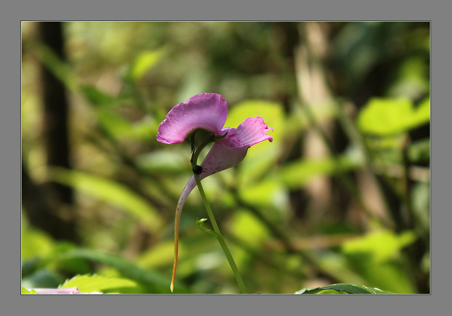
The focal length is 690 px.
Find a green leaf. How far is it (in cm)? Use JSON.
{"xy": [126, 269], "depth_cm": 23.0}
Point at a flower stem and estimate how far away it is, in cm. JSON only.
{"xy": [220, 238], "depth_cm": 16.4}
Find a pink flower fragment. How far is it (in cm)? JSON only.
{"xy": [221, 147], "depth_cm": 16.9}
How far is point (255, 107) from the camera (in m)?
0.300
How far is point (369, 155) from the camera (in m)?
0.304
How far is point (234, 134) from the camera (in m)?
0.168
